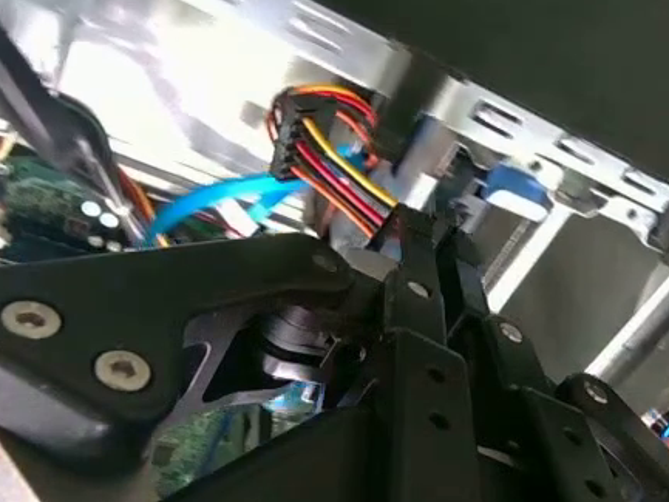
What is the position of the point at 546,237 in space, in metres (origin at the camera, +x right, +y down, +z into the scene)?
(0.064, -0.004, 0.181)

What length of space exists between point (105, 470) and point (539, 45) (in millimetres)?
117

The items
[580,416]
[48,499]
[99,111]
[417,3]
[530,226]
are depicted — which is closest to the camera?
[48,499]

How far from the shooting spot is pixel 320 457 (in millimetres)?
76

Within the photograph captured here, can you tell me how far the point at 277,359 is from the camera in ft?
0.354

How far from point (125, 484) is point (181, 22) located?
0.265m

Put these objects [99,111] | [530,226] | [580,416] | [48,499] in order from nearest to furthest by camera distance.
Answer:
[48,499]
[580,416]
[530,226]
[99,111]

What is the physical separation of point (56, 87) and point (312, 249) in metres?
0.182

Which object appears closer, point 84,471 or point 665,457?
point 84,471

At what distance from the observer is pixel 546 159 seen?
6.40 inches

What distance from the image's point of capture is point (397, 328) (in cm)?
10.1

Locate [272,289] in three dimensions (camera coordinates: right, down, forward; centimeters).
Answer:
(-1.0, 0.6, 10.0)

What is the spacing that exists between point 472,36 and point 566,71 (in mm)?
24

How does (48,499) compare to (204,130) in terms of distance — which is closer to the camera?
(48,499)

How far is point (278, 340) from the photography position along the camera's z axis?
0.108 metres

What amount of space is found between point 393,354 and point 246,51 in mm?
243

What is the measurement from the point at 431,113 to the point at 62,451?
10.8cm

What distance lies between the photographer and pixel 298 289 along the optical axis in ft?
0.346

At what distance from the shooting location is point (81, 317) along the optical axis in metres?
0.076

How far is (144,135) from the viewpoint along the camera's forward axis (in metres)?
0.323

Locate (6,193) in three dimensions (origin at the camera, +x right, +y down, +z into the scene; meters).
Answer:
(-0.161, -0.028, 0.317)

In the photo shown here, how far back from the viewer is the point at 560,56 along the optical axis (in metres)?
0.134

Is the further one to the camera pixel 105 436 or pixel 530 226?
pixel 530 226
